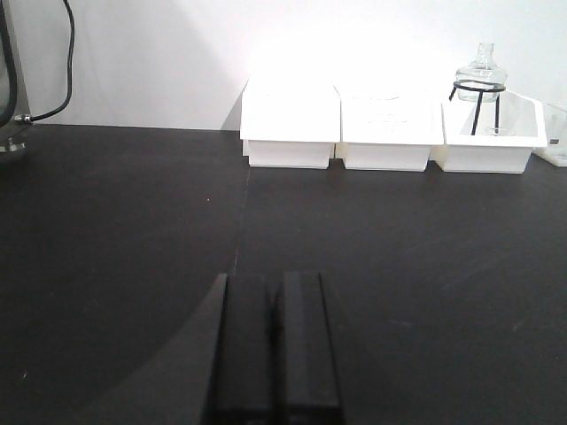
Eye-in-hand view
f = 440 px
(1) what depth is the spot at (482,255) at
Roughly is fine. Reply in plain English.
Solution: The depth is 19 inches.
(2) Determine whether the spot at (14,246) or the spot at (257,19) is closer to the camera. Reply in plain English.
Solution: the spot at (14,246)
(3) Now determine: the spot at (210,318) or the spot at (562,247), which is farther from the camera? Reply in plain English.
Solution: Farther: the spot at (562,247)
(4) I'd like to know the distance between the spot at (210,318) and the spot at (531,298). Roughly is fine. Reply in plain English.
Solution: Around 16 inches.
(5) Please estimate how far the spot at (14,246) lies from the spot at (469,150). Roughly is fine. Reply in plain English.
Solution: Around 25 inches.
(6) Distance of the spot at (531,298) from the lens? Roughly is fine. Reply in plain English.
Solution: About 16 inches.
(7) What's the z-distance of the spot at (469,150) from the camera? Roughly is fine. Reply in plain English.
Solution: Roughly 27 inches from the viewpoint.
(8) What distance separates the spot at (482,255) from the spot at (257,19)? Roughly is fine. Reply in plain English.
Solution: I get 23 inches.
